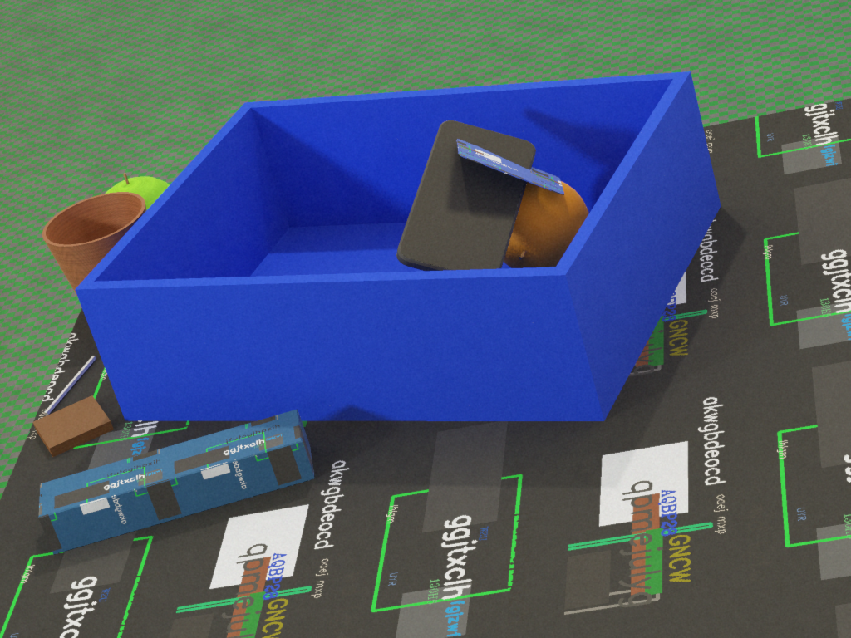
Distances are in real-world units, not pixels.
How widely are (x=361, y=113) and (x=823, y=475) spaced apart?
1.929 feet

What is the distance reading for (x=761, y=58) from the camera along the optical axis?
12.717ft

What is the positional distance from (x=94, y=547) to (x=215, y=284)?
20.8 cm

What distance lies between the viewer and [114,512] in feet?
5.473

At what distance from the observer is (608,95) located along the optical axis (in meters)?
1.840

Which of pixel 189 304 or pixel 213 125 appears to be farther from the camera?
pixel 213 125

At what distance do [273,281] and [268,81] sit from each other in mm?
2692

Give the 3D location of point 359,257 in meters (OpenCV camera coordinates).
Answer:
(-0.055, -0.051, 1.950)

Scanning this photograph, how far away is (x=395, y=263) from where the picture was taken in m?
1.924

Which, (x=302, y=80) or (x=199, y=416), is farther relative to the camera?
(x=302, y=80)

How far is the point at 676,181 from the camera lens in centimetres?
178.0

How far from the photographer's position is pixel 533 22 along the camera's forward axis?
4.262 metres

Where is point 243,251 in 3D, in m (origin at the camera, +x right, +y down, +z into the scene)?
(-0.152, -0.057, 1.963)

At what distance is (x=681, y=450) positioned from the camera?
158.6 centimetres

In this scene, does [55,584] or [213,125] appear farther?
[213,125]

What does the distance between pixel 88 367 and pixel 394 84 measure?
232.9cm

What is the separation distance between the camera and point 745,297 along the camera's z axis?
1.737m
